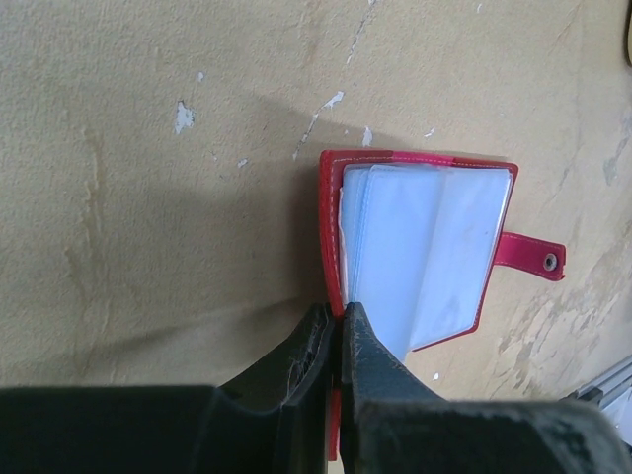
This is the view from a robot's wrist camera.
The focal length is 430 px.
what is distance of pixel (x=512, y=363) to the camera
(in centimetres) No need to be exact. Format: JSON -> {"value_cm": 32}
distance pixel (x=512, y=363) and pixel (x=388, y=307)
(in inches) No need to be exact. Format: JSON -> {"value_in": 8}
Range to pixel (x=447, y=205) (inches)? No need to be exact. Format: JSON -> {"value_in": 7}
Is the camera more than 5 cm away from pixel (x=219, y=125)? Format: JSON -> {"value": true}
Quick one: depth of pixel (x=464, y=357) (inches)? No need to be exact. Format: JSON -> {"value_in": 11}
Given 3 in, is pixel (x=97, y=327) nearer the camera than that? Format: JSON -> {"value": false}
